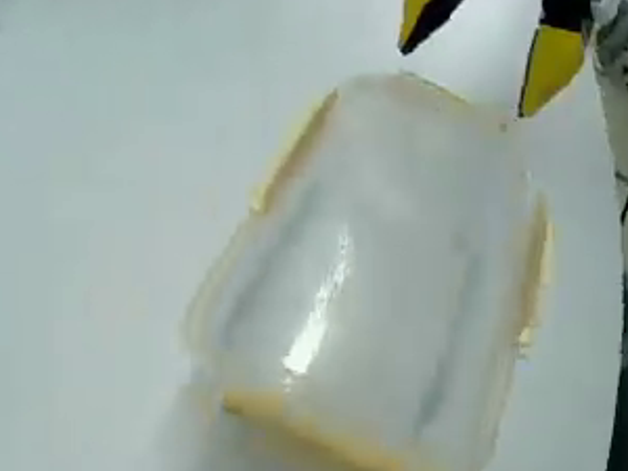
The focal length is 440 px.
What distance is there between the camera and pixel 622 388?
0.24m

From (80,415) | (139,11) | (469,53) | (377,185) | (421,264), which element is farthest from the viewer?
(469,53)

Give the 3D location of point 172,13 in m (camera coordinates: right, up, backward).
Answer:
(-0.126, 0.208, -0.358)

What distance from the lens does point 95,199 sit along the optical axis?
232mm

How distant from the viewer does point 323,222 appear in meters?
0.25

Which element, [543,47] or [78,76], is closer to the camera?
[543,47]

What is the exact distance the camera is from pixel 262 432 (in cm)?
17.9

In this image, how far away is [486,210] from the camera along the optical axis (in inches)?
10.94

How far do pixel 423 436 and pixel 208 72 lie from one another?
28.0 centimetres

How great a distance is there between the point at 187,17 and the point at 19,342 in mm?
305

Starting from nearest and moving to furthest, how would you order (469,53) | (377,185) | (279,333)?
1. (279,333)
2. (377,185)
3. (469,53)

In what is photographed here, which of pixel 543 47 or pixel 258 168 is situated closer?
pixel 543 47

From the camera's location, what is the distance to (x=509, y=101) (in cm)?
36.4

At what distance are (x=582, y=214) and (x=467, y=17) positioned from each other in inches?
11.18

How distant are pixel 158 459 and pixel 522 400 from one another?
0.611 feet

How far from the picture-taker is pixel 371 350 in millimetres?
210

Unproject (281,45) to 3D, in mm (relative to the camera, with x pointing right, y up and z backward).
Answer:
(-26, 159, -345)

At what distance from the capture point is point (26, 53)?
0.31 metres

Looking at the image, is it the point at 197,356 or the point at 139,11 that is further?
the point at 139,11

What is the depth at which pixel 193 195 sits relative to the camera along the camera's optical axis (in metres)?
0.24

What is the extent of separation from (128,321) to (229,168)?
0.11 metres

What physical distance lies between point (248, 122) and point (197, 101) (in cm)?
4.1

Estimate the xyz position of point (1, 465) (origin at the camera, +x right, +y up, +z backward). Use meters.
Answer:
(-0.144, -0.098, -0.144)
